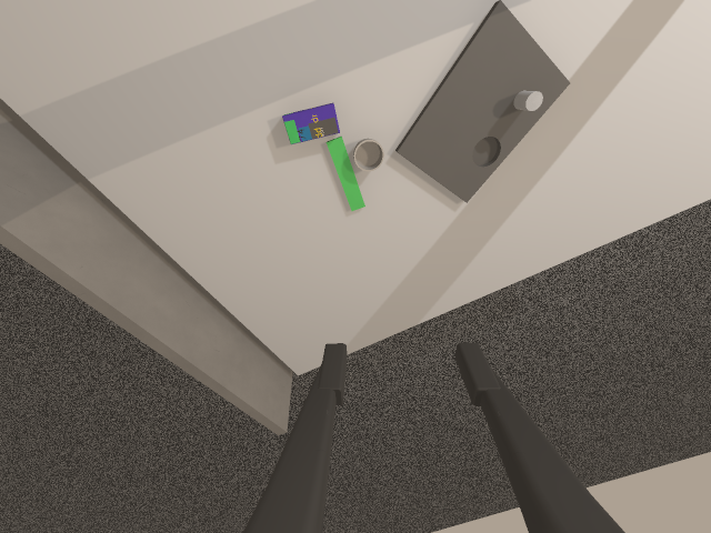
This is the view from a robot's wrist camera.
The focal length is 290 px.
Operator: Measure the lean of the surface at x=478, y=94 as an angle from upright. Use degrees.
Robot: 90
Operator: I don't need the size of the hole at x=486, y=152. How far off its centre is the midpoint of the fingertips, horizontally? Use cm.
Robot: 19.6
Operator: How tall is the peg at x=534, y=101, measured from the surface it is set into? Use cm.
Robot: 2.6
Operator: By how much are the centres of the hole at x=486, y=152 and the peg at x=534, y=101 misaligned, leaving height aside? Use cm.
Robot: 6.9
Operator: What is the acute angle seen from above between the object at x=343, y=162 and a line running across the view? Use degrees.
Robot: 71
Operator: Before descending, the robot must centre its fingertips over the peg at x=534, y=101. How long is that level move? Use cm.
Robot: 23.6
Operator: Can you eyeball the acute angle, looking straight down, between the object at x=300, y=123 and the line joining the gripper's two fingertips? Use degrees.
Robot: 9
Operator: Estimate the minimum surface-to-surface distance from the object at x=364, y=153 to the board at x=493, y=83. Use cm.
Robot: 1.9
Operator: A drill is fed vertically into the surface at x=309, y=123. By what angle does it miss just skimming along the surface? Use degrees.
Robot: 90
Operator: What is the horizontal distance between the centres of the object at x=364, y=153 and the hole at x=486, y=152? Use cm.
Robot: 16.4
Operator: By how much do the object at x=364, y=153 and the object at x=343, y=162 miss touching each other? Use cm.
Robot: 0.6
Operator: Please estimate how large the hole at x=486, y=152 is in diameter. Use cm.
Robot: 4.0
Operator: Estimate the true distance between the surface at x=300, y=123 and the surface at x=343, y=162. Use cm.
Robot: 7.3
